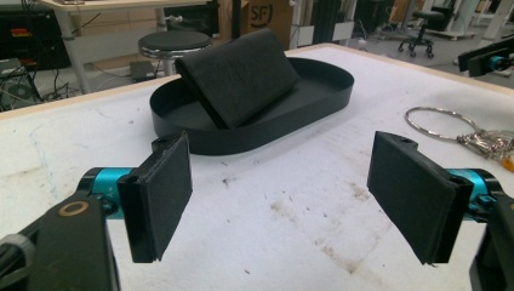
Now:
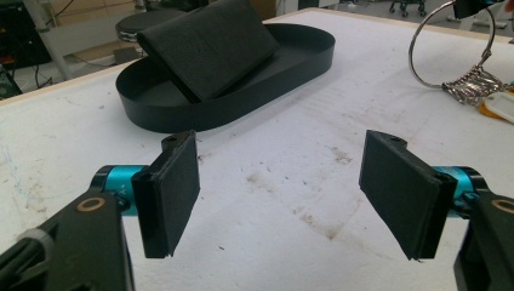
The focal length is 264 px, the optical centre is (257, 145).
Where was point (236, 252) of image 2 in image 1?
[261, 277]
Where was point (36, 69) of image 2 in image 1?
[56, 74]
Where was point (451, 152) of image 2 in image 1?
hidden
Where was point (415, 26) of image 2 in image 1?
[426, 70]
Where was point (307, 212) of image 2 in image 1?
[328, 244]
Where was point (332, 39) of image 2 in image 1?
[352, 79]
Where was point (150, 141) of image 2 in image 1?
hidden
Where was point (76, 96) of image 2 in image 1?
[107, 109]
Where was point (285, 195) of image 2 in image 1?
[307, 226]
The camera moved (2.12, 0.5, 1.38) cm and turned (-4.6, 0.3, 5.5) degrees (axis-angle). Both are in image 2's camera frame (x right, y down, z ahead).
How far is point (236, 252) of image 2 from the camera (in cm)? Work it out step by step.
Same point in image 1: (261, 277)
Lens distortion: small
Corrected for the turn = (261, 277) rotated by (4.6, -0.3, -5.5) degrees = (271, 251)
Shift in x = 271 - 236 = 35 px
Pixels from centre = 271 - 257 = 14 px
Depth = (focal length * move right - pixels from centre * move ahead) / shift = (264 * 2.12 - 14 * 1.38) / 35 = (559.68 - 19.32) / 35 = 540.36 / 35 = 15.4 cm
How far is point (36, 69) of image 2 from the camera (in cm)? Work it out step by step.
Same point in image 1: (56, 74)
Lens distortion: small
Corrected for the turn = (56, 74) rotated by (4.6, -0.3, -5.5) degrees = (42, 71)
Shift in x = 42 - 36 = 6 px, too small to triangulate
Depth ≈ 203.4 cm
